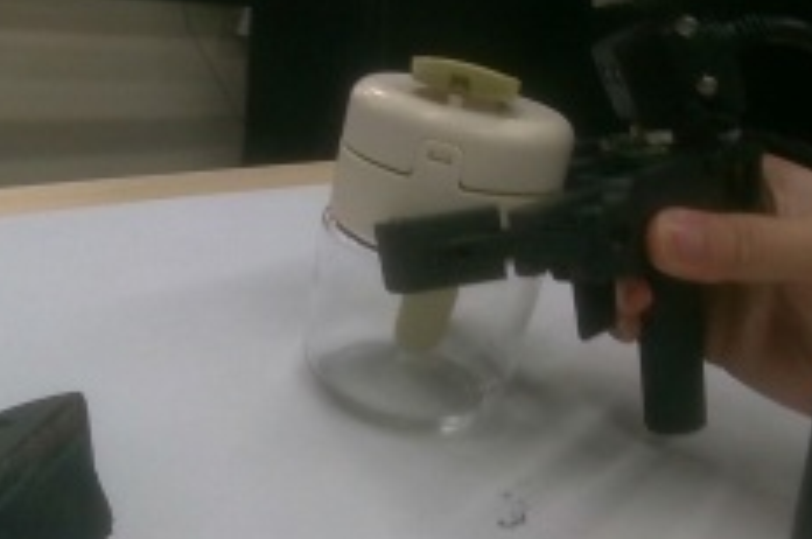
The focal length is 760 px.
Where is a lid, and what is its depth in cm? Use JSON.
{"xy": [453, 145], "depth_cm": 23.0}
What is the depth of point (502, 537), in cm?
24.4
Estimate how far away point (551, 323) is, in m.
0.398
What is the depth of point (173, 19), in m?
1.576
